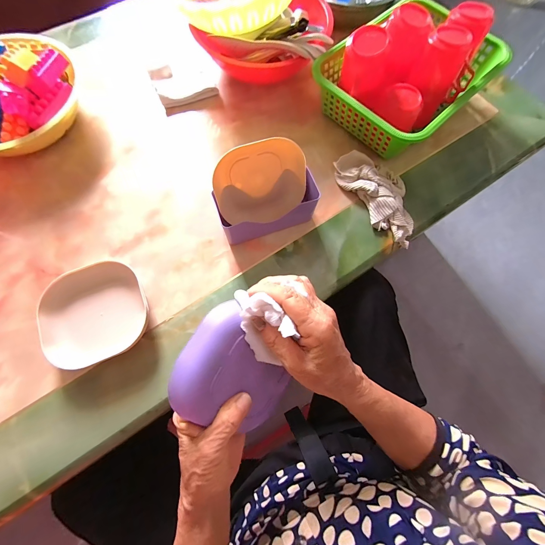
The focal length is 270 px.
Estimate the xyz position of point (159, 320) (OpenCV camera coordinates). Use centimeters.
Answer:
(-16.0, 6.7, 37.8)

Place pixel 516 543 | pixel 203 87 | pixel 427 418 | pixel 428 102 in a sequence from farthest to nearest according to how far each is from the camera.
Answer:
pixel 203 87
pixel 428 102
pixel 427 418
pixel 516 543

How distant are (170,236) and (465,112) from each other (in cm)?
58.4

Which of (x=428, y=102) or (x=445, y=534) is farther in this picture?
(x=428, y=102)

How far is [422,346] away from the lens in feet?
3.14

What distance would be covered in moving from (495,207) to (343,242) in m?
1.01

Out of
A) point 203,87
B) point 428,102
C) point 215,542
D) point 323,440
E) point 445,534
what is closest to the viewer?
point 445,534

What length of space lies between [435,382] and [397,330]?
0.72 metres

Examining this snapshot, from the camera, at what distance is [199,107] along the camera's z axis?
1.628ft

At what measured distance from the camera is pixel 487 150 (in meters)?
0.47

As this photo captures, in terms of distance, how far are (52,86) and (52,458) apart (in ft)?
1.75

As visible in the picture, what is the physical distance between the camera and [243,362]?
25.1cm

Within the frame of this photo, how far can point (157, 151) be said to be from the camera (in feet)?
1.53

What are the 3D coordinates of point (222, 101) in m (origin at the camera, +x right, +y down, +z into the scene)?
(-0.094, -0.322, 0.503)

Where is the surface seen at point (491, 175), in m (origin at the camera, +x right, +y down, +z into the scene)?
(0.382, -0.169, 0.465)

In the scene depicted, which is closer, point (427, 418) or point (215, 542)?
point (215, 542)

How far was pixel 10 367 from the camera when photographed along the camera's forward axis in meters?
0.36

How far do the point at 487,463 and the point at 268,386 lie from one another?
22.9cm

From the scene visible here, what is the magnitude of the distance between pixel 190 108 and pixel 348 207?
34.5 centimetres

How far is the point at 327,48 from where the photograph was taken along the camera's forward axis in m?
0.44

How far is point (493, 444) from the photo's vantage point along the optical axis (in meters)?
0.92

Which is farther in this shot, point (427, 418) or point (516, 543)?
point (427, 418)

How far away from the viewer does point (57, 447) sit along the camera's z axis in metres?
0.33
